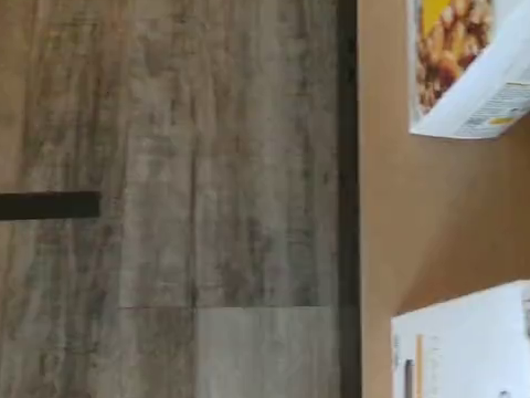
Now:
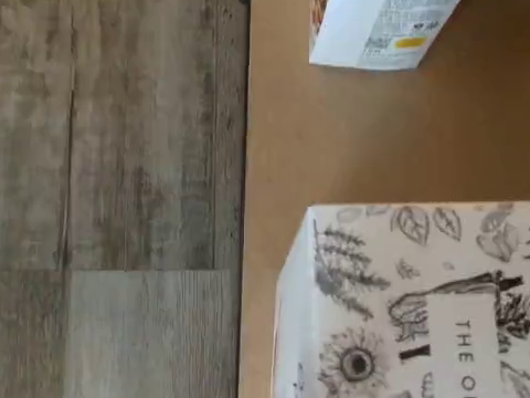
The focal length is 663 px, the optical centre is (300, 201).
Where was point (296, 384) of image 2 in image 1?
out of view
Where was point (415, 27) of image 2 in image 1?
[511, 110]
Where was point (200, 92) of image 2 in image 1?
[300, 151]
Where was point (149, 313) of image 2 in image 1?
[265, 344]
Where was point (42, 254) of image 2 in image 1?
[173, 293]
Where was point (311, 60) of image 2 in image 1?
[412, 131]
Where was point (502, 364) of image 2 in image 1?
out of view
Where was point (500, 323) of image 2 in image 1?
out of view
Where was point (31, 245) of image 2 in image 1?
[164, 286]
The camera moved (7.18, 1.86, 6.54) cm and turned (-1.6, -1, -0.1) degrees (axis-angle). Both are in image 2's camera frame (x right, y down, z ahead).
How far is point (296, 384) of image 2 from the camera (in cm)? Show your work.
In image 1: out of view, so can't triangulate
Depth by eye ≈ 16.6 cm
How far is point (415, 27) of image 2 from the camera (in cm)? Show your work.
In image 1: (511, 110)
Lens distortion: small
Corrected for the turn = (511, 110) rotated by (1.6, 1, 0.1) degrees = (525, 91)
Parallax in x = 525 - 415 = 110 px
Pixels from centre = 525 - 300 = 225 px
Depth = (focal length × move right - pixels from centre × move ahead) / parallax = (663 × 7.18 - 225 × 6.54) / 110 = (4760.34 - 1471.5) / 110 = 3288.84 / 110 = 29.9 cm
